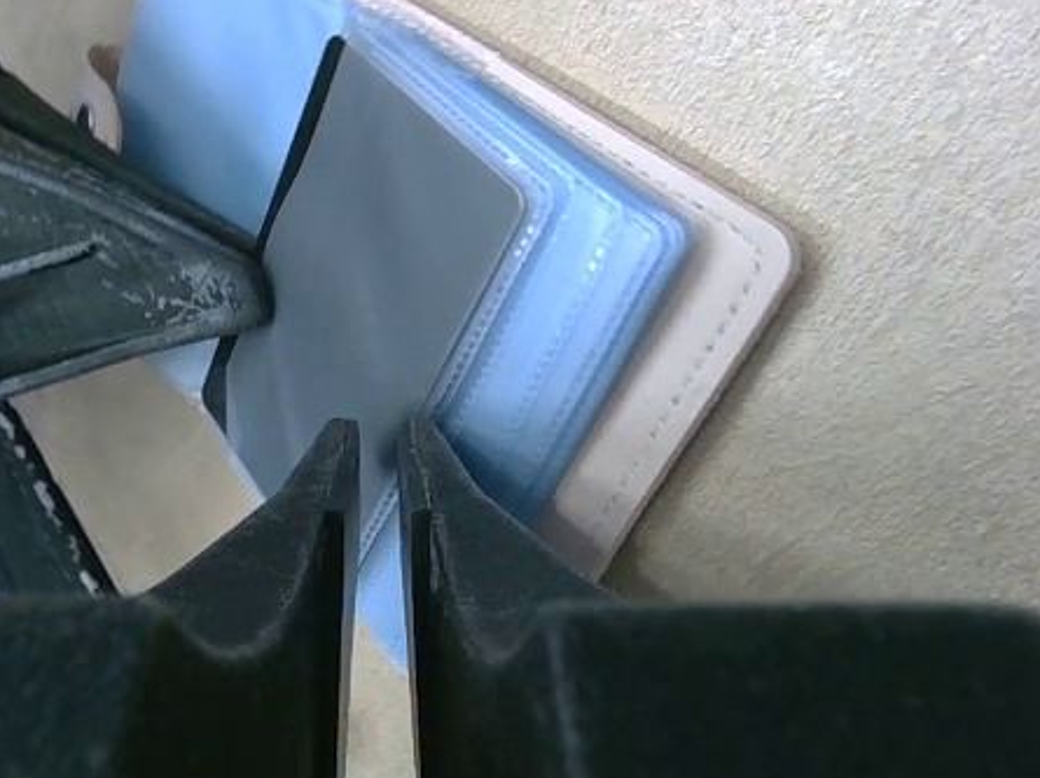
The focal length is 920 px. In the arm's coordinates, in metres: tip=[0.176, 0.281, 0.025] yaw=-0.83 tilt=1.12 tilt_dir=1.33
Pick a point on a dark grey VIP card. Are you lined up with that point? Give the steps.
Dark grey VIP card: pixel (393, 232)
Spot straight below the gripper: (399, 433)
Offset right in the picture ≈ 0.001 m
Offset up in the picture ≈ 0.033 m
Picture right, in the arm's axes = (cos(yaw), sin(yaw)) = (cos(-0.83), sin(-0.83)) = (0.675, -0.738)
Picture up, in the arm's axes = (-sin(yaw), cos(yaw)) = (0.738, 0.675)
Move = offset right * picture right + offset up * picture up = 0.001 * (0.675, -0.738) + 0.033 * (0.738, 0.675) = (0.025, 0.022) m
Target = tip + move = (0.176, 0.281) + (0.025, 0.022) = (0.201, 0.303) m
Distance to move = sqrt(0.025^2 + 0.022^2) = 0.033 m
Lined up (within 0.02 m)? 0.033 >= 0.02, so no
